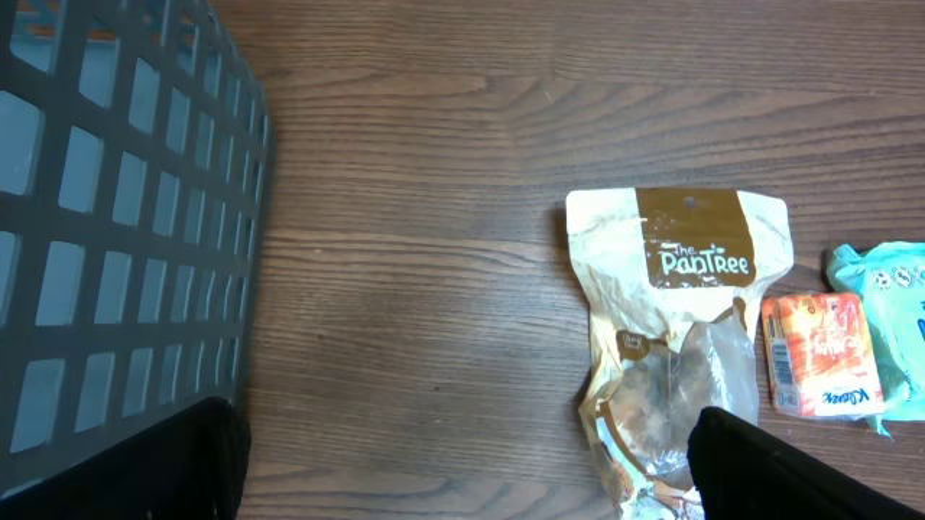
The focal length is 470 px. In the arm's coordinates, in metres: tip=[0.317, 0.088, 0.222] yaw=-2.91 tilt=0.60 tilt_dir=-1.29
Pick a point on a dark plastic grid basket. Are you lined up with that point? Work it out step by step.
Dark plastic grid basket: at (139, 139)
Spot straight below the gripper: (472, 358)
Gap right in the image ≈ -0.126 m
Gap up in the image ≈ 0.089 m
Image right, in the arm's axes = (cos(yaw), sin(yaw)) = (cos(-2.91), sin(-2.91)) = (-0.973, -0.230)
Image up, in the arm's axes = (-sin(yaw), cos(yaw)) = (0.230, -0.973)
Move = gap right × image right + gap up × image up = -0.126 × (-0.973, -0.230) + 0.089 × (0.230, -0.973) = (0.143, -0.058) m
Goal = tip + move = (0.317, 0.088) + (0.143, -0.058) = (0.460, 0.030) m
Length of the move = √(0.143² + (-0.058)²) = 0.154 m
Lined up (within 0.02 m)? 0.154 ≥ 0.02, so no
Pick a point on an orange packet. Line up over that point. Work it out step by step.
Orange packet: at (817, 332)
Spot straight below the gripper: (472, 358)
Gap right in the image ≈ 0.216 m
Gap up in the image ≈ 0.021 m
Image right, in the arm's axes = (cos(yaw), sin(yaw)) = (cos(-2.91), sin(-2.91)) = (-0.973, -0.230)
Image up, in the arm's axes = (-sin(yaw), cos(yaw)) = (0.230, -0.973)
Move = gap right × image right + gap up × image up = 0.216 × (-0.973, -0.230) + 0.021 × (0.230, -0.973) = (-0.205, -0.070) m
Goal = tip + move = (0.317, 0.088) + (-0.205, -0.070) = (0.112, 0.018) m
Length of the move = √((-0.205)² + (-0.070)²) = 0.217 m
Lined up before the move (within 0.02 m)? 0.217 ≥ 0.02, so no
